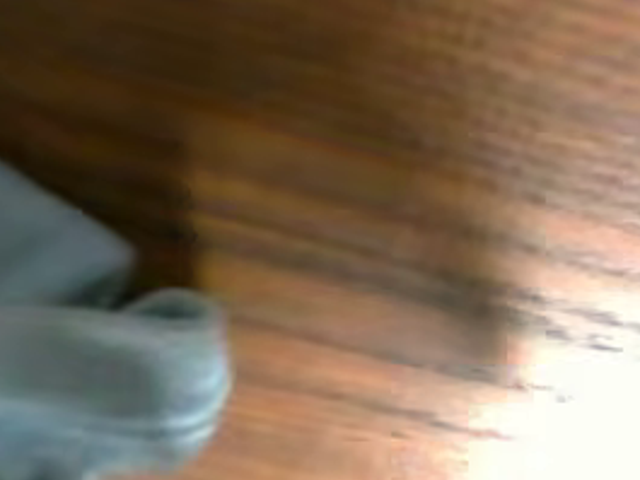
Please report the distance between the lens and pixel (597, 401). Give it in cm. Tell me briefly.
Looks like 10.7 cm.

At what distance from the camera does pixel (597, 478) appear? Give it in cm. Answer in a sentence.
It's roughly 11.2 cm from the lens.

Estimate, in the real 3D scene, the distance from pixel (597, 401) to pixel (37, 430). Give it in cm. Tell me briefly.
7.5 cm or so.

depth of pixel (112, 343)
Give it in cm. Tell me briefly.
9.9 cm, roughly.

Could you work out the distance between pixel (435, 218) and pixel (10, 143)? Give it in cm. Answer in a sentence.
It's about 5.3 cm.

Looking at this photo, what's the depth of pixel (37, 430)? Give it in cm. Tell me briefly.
Roughly 10.2 cm.

